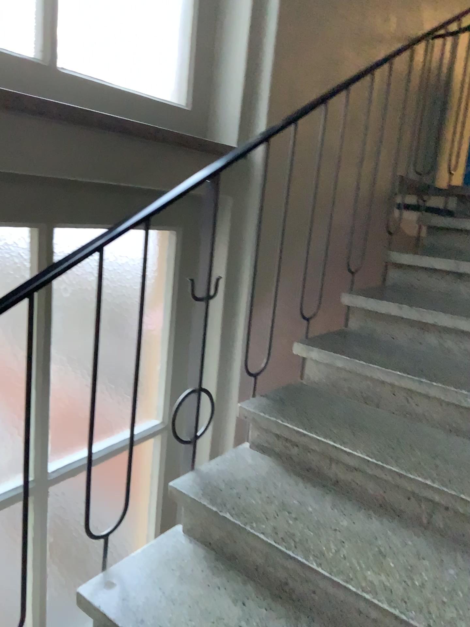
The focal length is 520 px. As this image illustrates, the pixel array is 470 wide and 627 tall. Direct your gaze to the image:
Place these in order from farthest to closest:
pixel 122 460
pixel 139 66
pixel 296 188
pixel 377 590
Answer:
pixel 296 188 > pixel 139 66 > pixel 122 460 > pixel 377 590

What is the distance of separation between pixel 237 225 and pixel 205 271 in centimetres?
65

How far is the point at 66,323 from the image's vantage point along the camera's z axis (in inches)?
66.2

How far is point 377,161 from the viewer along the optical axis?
263 centimetres

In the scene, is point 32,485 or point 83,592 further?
point 32,485

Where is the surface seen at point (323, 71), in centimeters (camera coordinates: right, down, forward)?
(39, -103, 228)

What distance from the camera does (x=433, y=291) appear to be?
2178 millimetres

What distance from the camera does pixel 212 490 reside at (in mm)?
1523

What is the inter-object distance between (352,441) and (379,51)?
2134 millimetres

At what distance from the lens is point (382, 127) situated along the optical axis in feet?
8.89

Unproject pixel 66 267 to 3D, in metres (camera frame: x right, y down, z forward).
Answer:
(-0.40, -0.09, 1.25)

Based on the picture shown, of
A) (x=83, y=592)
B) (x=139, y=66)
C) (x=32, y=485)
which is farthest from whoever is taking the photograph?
(x=139, y=66)

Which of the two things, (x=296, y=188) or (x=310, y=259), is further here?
(x=310, y=259)

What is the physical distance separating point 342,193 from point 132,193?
3.95 feet

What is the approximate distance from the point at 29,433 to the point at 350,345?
118 cm

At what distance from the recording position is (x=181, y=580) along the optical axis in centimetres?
138

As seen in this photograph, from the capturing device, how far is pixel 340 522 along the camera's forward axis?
142cm

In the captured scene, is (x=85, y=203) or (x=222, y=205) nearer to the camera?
(x=85, y=203)

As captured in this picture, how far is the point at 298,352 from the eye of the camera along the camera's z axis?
1.95 metres

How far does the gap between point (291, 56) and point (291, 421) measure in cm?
142

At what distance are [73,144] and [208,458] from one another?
138 centimetres

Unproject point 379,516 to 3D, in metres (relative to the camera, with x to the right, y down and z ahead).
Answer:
(0.40, 0.58, 1.45)

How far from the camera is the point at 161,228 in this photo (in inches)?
79.2
